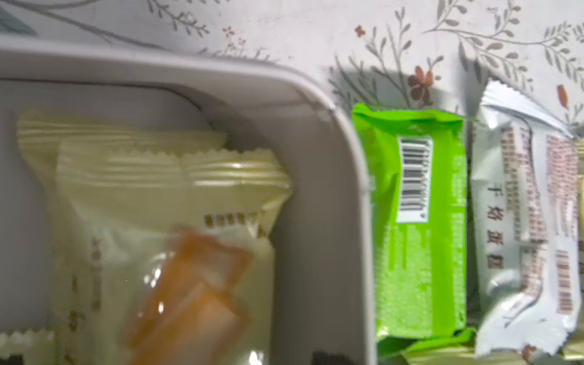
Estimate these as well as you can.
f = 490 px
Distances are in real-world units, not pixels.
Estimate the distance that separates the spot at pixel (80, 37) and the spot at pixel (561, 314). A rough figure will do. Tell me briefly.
Best guess: 0.19 m.
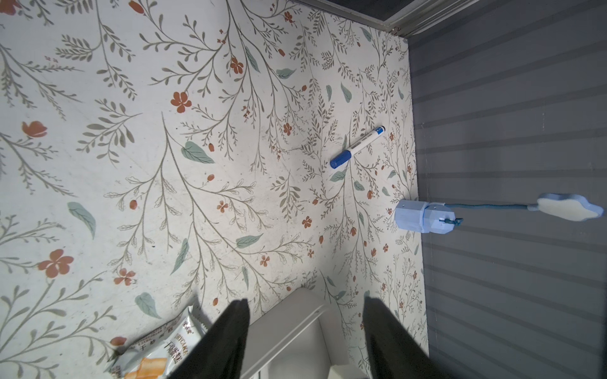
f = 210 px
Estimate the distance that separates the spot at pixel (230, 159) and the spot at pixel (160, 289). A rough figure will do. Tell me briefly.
Best guess: 0.14 m.
